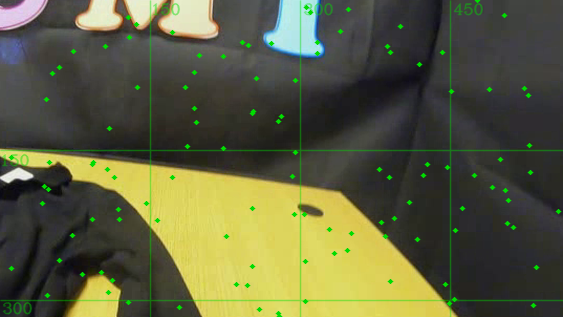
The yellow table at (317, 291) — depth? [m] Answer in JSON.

{"answer_m": 0.355}

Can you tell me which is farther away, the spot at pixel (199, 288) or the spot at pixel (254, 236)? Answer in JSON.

{"answer": "spot at pixel (254, 236)"}

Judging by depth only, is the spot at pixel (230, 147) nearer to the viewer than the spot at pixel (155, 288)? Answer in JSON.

{"answer": false}

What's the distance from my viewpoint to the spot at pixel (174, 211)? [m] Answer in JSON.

{"answer_m": 0.471}

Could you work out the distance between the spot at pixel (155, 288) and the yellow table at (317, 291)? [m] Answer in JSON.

{"answer_m": 0.178}

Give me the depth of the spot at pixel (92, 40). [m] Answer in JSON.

{"answer_m": 0.708}

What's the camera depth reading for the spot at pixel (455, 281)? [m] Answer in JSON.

{"answer_m": 0.807}

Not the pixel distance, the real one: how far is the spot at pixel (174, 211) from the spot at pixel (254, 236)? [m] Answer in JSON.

{"answer_m": 0.123}

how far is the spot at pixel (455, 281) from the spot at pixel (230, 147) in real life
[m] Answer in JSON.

{"answer_m": 0.726}

